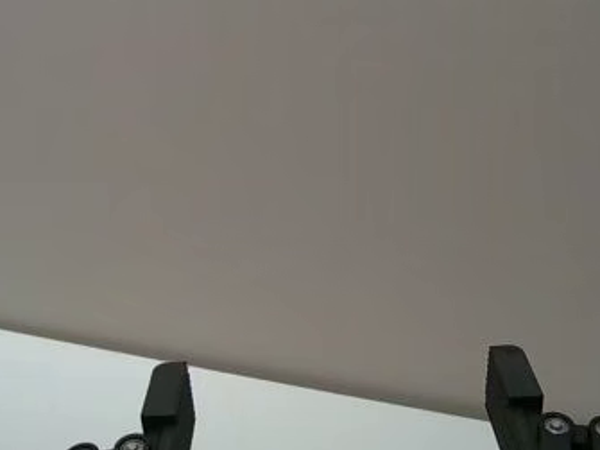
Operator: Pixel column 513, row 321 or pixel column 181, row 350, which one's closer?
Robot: pixel column 513, row 321
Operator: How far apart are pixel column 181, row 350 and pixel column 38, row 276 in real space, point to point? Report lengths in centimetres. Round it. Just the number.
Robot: 11
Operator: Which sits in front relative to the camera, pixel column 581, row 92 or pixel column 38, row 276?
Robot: pixel column 581, row 92
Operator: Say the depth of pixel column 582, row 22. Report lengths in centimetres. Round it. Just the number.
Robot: 35
